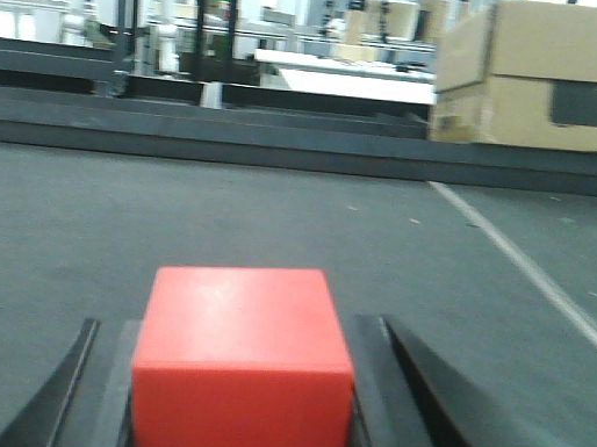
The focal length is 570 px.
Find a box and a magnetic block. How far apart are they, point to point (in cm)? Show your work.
Box: at (529, 73), depth ~ 99.0 cm
Magnetic block: at (242, 374), depth ~ 8.8 cm
Difference across the image ~ 56.1 cm
Depth difference = 99.0 - 8.8 = 90.2 cm
Straight-line distance = sqrt(difference across the image**2 + depth difference**2) = sqrt(56.1**2 + 90.2**2) = 106.2 cm
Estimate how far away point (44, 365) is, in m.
0.484
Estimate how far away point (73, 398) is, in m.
0.092
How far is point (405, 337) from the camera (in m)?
0.104
